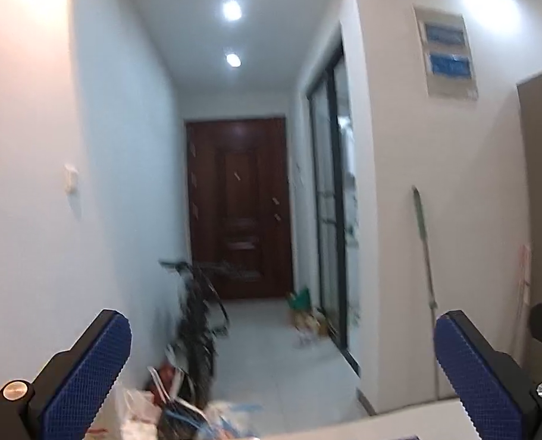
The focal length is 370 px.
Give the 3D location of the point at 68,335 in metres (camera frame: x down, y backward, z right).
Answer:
(0.421, -1.132, -0.735)

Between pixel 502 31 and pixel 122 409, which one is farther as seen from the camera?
pixel 502 31

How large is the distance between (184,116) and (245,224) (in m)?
1.478

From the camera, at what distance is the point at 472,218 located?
5.340 ft

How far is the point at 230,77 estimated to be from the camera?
11.885ft

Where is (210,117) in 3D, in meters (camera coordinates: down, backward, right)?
(-1.216, -4.202, -0.728)

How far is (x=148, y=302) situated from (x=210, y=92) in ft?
8.815

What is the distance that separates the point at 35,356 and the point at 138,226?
1374 mm

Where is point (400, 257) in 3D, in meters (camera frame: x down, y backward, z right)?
(0.176, -1.599, 0.590)

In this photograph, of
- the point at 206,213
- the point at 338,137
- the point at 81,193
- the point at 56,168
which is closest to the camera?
the point at 56,168

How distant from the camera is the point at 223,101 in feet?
13.806

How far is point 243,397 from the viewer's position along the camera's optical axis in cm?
206.5

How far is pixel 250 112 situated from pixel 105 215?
9.649 feet

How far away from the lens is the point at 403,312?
1598 millimetres

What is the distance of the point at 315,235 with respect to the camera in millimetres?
3427

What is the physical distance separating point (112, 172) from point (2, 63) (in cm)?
104.0

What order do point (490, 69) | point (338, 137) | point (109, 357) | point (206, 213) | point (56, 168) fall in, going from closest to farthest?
point (109, 357)
point (56, 168)
point (490, 69)
point (338, 137)
point (206, 213)

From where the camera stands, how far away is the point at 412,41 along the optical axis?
1.592 m

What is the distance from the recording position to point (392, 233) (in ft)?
5.242

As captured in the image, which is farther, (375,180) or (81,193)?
(375,180)

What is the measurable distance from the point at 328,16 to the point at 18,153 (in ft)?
6.572

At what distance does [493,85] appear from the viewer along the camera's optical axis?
1.628 meters

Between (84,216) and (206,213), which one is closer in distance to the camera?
(84,216)
